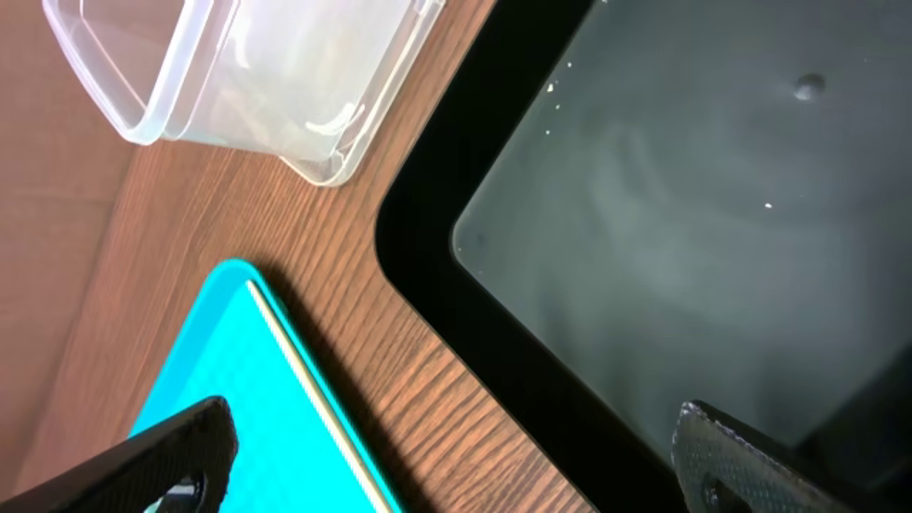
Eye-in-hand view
**Question:** Does reaching the black tray near (x=684, y=214) mean moving the hand left or right?
**Answer:** right

**Question:** If the end effector travels 6.3cm straight along where it's pointed, does it stop short of the black tray near (x=684, y=214)?
**Answer:** yes

**Question:** Identify whether the end effector should move up or down in the wrist image to point at the black tray near (x=684, y=214).
**Answer:** up

